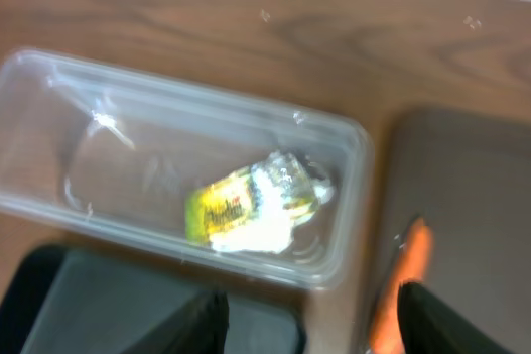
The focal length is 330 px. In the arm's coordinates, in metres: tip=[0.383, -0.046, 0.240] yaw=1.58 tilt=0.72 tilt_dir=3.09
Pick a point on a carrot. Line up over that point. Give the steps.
Carrot: at (385, 339)
Spot straight below the gripper: (299, 277)
Gap right in the picture ≈ 0.079 m
Gap up in the picture ≈ -0.055 m
Picture right, in the arm's axes = (cos(yaw), sin(yaw)) = (cos(1.58), sin(1.58)) = (-0.009, 1.000)
Picture up, in the arm's axes = (-sin(yaw), cos(yaw)) = (-1.000, -0.009)
Move = gap right × picture right + gap up × picture up = 0.079 × (-0.009, 1.000) + (-0.055) × (-1.000, -0.009) = (0.054, 0.079) m
New position = tip + move = (0.383, -0.046) + (0.054, 0.079) = (0.437, 0.033) m
Distance to move = √(0.054² + 0.079²) = 0.096 m
Already lined up (within 0.02 m)? 0.096 ≥ 0.02, so no
